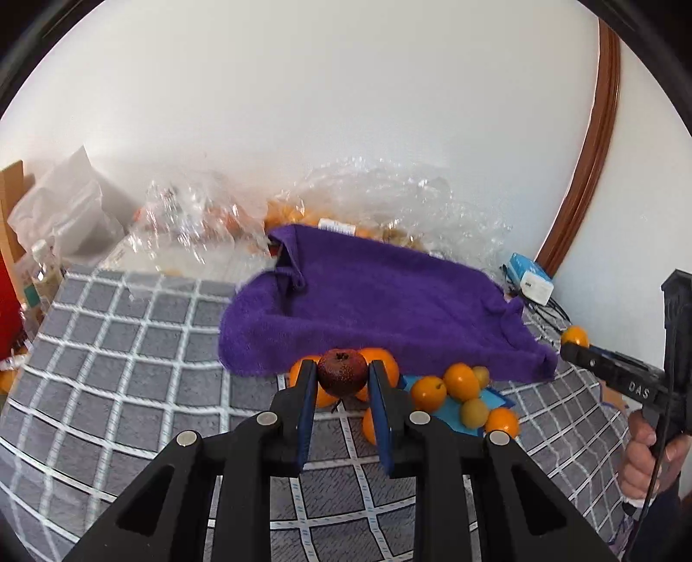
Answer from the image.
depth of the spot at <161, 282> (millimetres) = 225
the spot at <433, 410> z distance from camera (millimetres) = 192
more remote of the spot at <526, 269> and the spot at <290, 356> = spot at <526, 269>
